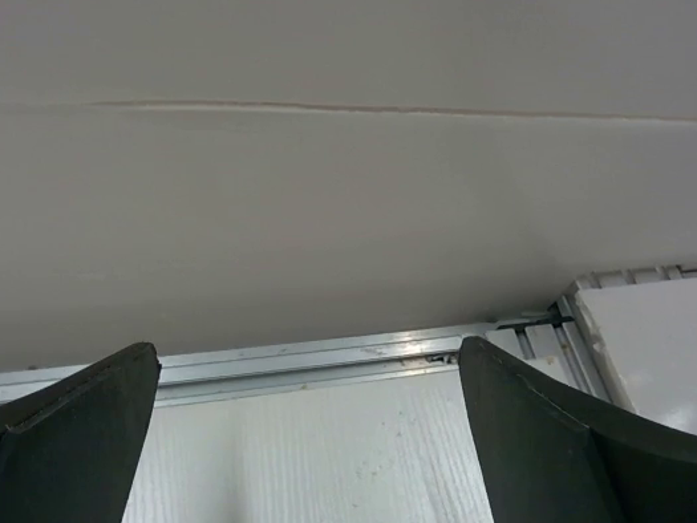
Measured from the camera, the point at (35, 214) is 216 millimetres away.
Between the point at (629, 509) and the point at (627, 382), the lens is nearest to the point at (629, 509).
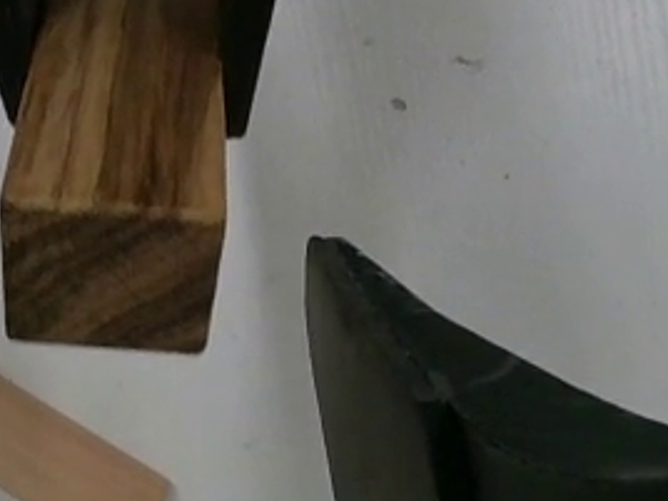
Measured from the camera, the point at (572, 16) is 352 millimetres away.
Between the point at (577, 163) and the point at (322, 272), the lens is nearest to the point at (322, 272).
